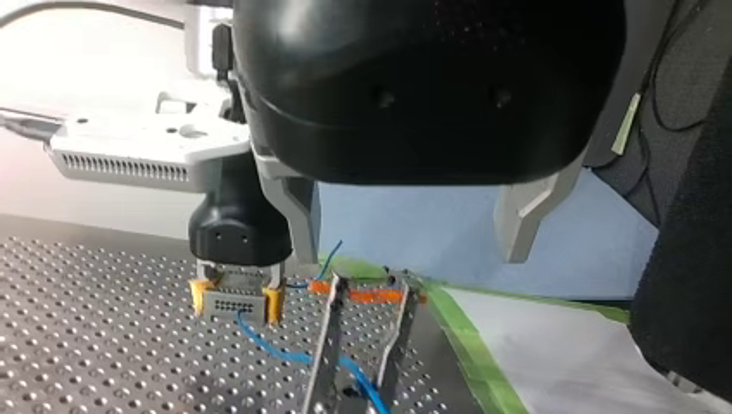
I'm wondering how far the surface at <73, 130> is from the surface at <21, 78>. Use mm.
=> Around 876 mm
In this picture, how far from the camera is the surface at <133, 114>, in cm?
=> Around 27.2 cm
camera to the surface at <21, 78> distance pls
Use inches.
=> Around 37.6 in
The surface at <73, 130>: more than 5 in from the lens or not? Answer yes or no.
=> Yes
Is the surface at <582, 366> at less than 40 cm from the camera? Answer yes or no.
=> No
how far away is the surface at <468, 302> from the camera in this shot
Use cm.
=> Around 64.8 cm
